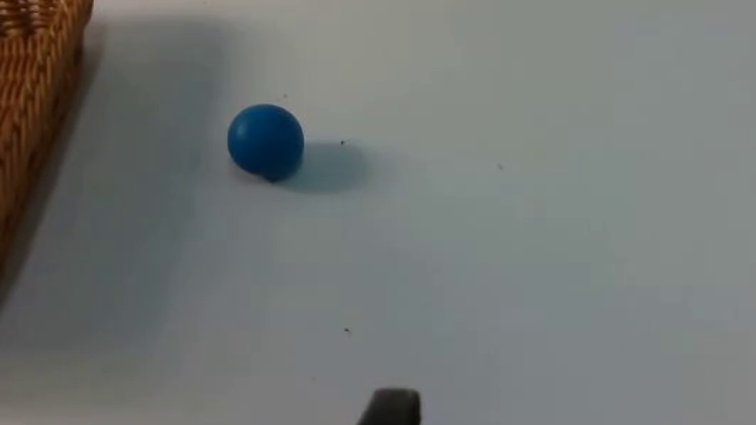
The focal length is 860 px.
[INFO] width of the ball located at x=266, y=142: 0.043 m
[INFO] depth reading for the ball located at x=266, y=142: 0.490 m
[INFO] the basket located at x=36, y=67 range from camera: 0.498 m
